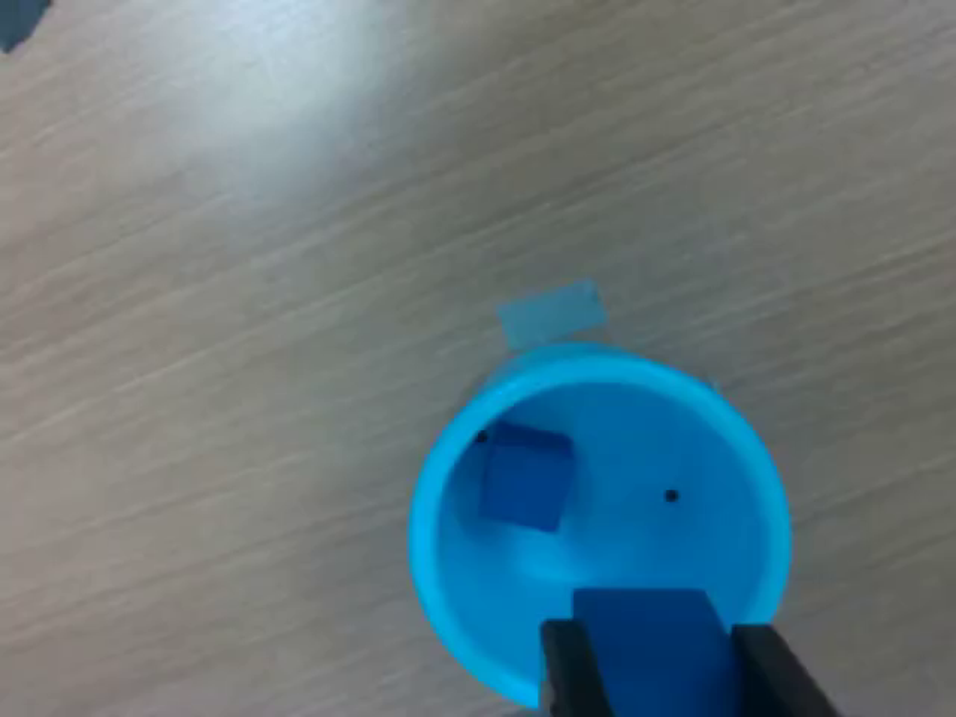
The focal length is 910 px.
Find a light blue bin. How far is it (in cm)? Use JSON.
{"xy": [655, 436], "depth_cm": 30.1}
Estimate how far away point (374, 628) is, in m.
0.33
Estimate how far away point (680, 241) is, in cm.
29.7
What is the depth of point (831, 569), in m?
0.32
